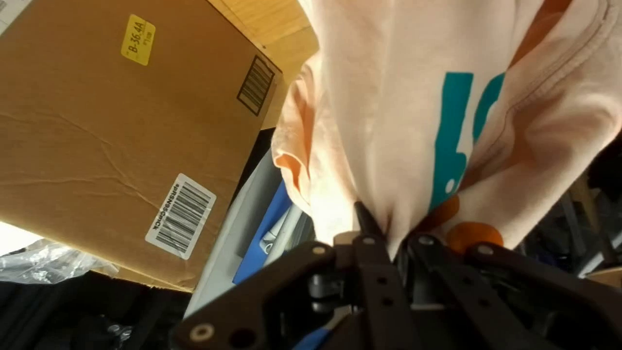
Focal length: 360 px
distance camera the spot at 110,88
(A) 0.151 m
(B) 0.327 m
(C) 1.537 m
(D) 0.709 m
B
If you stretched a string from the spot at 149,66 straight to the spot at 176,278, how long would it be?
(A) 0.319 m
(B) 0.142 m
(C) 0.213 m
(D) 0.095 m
C
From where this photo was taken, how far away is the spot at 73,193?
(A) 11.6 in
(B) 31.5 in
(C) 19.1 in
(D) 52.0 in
A
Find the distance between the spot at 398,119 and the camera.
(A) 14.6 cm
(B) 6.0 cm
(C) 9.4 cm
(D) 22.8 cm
A
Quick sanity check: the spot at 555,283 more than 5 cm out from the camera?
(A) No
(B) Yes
B
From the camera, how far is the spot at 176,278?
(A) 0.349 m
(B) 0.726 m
A
